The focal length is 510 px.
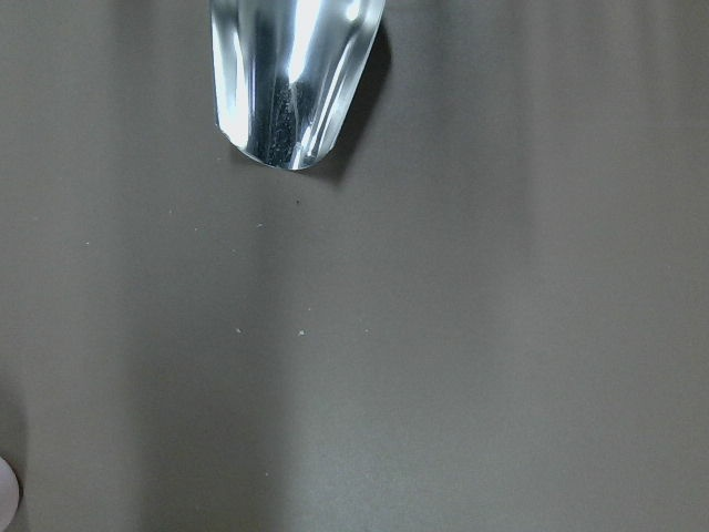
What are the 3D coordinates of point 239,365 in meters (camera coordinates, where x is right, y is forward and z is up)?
(-0.070, 0.311, -0.061)

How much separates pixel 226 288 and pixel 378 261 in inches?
3.69

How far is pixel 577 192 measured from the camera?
1.008ft

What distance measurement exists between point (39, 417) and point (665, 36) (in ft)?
1.464

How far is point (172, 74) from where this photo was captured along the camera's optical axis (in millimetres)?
316

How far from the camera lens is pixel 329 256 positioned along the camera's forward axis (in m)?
0.310

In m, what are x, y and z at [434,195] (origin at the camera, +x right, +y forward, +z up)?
(0.048, 0.309, 0.041)

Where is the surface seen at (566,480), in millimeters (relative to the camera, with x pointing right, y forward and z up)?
(125, 305, -129)

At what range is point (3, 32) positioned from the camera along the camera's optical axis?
31.9 cm

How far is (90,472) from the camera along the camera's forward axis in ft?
1.025

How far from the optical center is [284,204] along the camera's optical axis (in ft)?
1.023

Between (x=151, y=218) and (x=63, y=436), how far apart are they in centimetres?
14.4

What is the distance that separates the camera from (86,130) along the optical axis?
31.6cm

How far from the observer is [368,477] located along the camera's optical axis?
12.10 inches

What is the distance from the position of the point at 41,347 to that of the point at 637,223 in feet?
1.213

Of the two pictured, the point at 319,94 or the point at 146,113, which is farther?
the point at 146,113

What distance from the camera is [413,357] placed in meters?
0.308

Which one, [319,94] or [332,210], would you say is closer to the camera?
[319,94]

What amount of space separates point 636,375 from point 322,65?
0.257m

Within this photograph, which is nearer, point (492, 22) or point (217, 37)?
point (217, 37)

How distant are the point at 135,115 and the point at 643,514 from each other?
390mm
